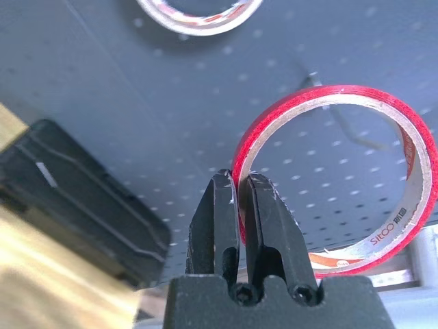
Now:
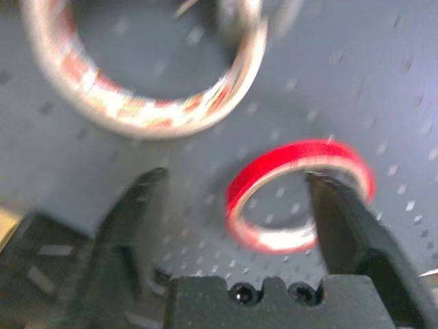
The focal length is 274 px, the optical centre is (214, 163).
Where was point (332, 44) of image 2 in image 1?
out of view
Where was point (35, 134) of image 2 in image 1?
[74, 38]
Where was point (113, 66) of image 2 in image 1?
out of view
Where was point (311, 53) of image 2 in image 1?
out of view
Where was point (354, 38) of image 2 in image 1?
out of view
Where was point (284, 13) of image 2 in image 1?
out of view
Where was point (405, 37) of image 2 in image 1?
out of view
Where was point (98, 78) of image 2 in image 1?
out of view
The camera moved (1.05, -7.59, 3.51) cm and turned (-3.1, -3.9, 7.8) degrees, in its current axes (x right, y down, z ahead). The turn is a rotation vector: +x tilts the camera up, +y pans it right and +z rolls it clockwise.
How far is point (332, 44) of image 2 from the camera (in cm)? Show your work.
Match in image 1: out of view, so can't triangulate
Estimated depth ≈ 13.9 cm
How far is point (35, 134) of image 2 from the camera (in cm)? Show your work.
Match in image 1: (74, 38)
Lens distortion: small
Without the rotation = (74, 38) rotated by (3.1, 3.9, -7.8) degrees = (77, 43)
Disparity in y = 43 - 134 = -91 px
Pixels from centre = 43 - 163 = -120 px
Depth = (focal length * move down - pixels from centre * move ahead) / disparity = (274 * (-7.59) - (-120) * 3.51) / (-91) = (-2079.66 - (-421.2)) / (-91) = -1658.46 / (-91) = 18.2 cm
